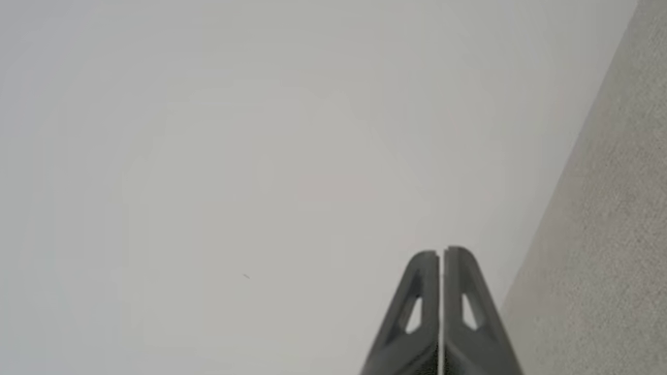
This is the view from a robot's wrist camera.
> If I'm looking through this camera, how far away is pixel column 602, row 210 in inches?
12.3 inches
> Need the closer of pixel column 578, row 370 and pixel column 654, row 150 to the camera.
Pixel column 654, row 150
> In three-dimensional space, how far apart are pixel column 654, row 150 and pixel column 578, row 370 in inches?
5.8 inches
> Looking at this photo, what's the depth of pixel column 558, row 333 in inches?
13.7 inches
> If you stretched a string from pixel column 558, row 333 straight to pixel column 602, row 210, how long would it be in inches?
3.9 inches
